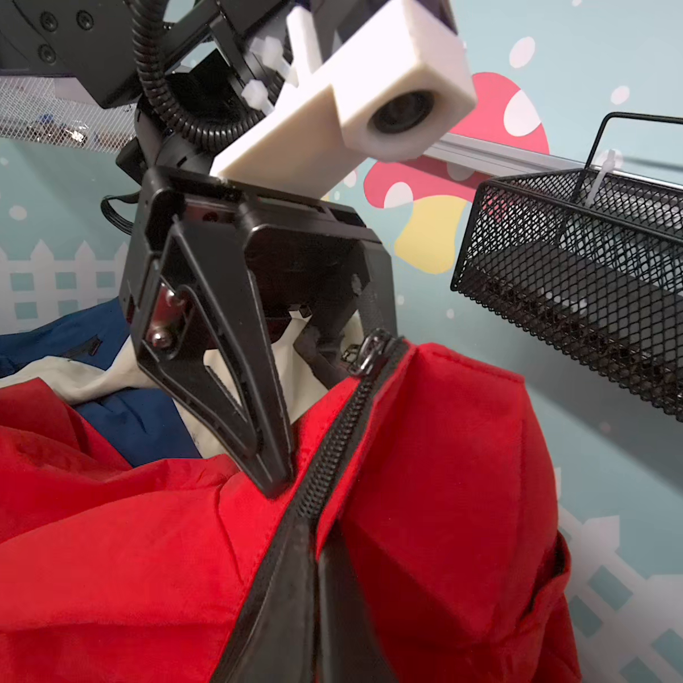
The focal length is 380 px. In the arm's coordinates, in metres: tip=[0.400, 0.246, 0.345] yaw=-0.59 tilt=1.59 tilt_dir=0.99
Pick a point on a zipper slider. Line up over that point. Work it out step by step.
Zipper slider: at (358, 371)
Where the gripper would land: (319, 549)
Offset right in the image ~ 0.003 m
Offset up in the image ~ 0.031 m
Image right, in the arm's axes = (cos(yaw), sin(yaw)) = (cos(-0.59), sin(-0.59)) = (0.831, -0.556)
Image up, in the arm's axes = (-sin(yaw), cos(yaw)) = (0.556, 0.831)
Move = offset right * image right + offset up * image up = 0.003 * (0.831, -0.556) + 0.031 * (0.556, 0.831) = (0.020, 0.024) m
Target = tip + move = (0.400, 0.246) + (0.020, 0.024) = (0.420, 0.270) m
Length of the move = sqrt(0.020**2 + 0.024**2) = 0.031 m
Lined up already (within 0.02 m)? 0.031 >= 0.02, so no
